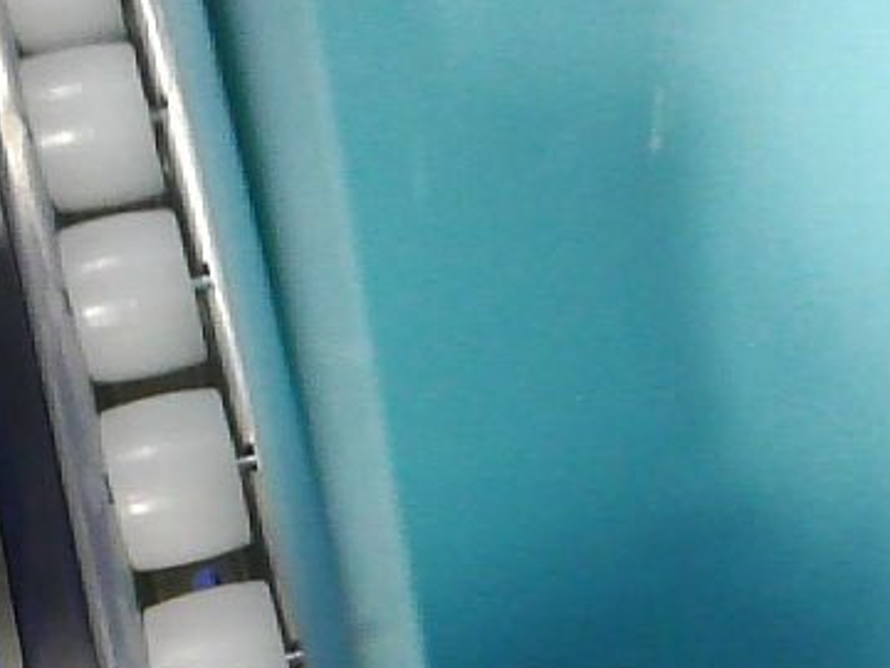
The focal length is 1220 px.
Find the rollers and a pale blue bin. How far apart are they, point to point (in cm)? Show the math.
Rollers: pixel (137, 293), depth: about 24.5 cm
Pale blue bin: pixel (740, 320), depth: about 20.9 cm
Difference across the image: about 11.1 cm
Depth difference = 24.5 - 20.9 = 3.6 cm
Total distance = sqrt(difference across the image^2 + depth difference^2) = sqrt(11.1^2 + 3.6^2) = 11.7 cm
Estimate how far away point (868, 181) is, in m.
0.197
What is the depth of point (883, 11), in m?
0.197
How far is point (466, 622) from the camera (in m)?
0.217
